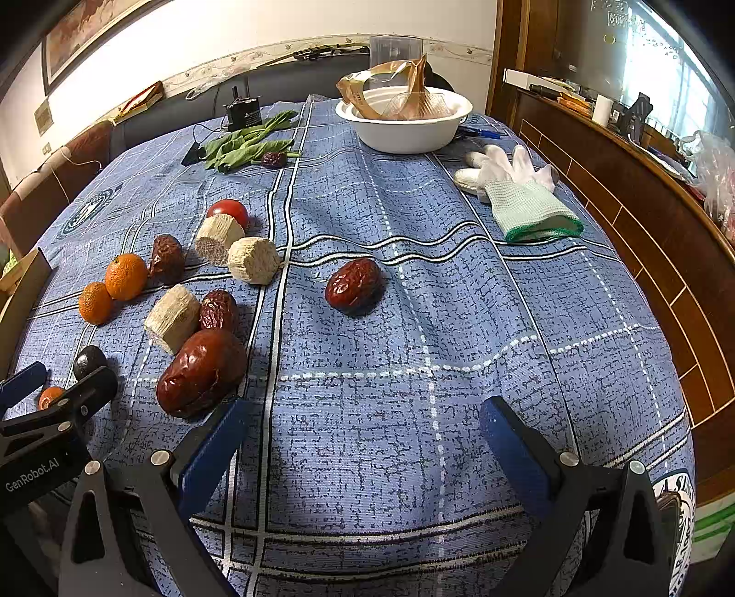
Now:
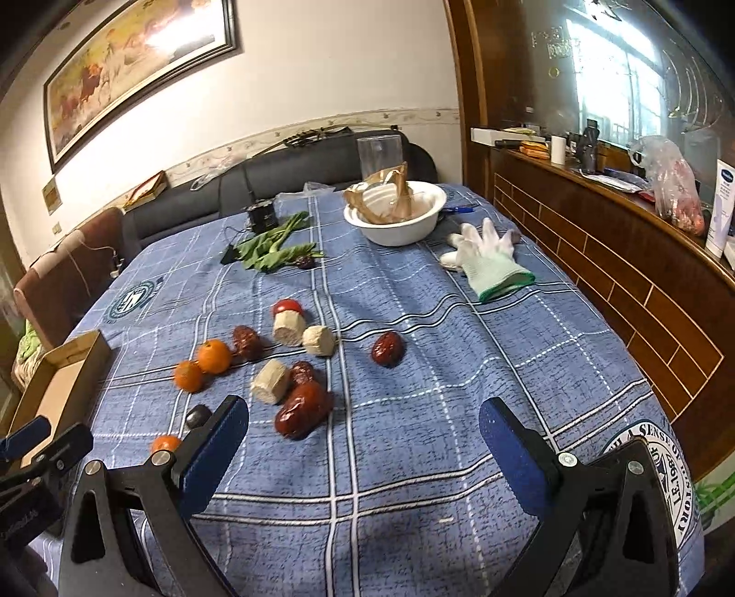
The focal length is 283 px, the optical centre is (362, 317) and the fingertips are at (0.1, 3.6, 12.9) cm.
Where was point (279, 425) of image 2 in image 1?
[161, 397]
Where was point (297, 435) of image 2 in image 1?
[189, 414]
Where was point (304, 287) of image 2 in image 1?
[261, 188]
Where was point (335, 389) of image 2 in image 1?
[258, 342]
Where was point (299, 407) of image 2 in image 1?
[185, 371]
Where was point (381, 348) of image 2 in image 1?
[343, 282]
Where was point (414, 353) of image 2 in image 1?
[397, 299]
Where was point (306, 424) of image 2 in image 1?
[200, 398]
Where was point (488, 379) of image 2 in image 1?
[514, 375]
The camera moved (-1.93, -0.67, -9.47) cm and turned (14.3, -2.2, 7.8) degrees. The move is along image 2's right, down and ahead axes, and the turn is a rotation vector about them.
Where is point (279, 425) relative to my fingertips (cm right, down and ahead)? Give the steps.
Same point in image 1: (161, 397)
Lens distortion: too large to triangulate
Estimated depth ~ 18.1 cm
Right of the camera ~ -5.8 cm
Down from the camera ~ 7.6 cm
From the fingertips = (right, down, depth) - fingertips = (-5.8, 7.6, 18.1) - (0.1, 3.6, 12.9) = (-5.9, 4.0, 5.2) cm
Between the fingers? no
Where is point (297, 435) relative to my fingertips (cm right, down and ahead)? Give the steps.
Same point in image 1: (189, 414)
Lens distortion: too large to triangulate
Estimated depth ~ 18.3 cm
Right of the camera ~ -4.6 cm
Down from the camera ~ 8.3 cm
From the fingertips = (right, down, depth) - fingertips = (-4.6, 8.3, 18.3) - (0.1, 3.6, 12.9) = (-4.7, 4.7, 5.4) cm
Between the fingers? no
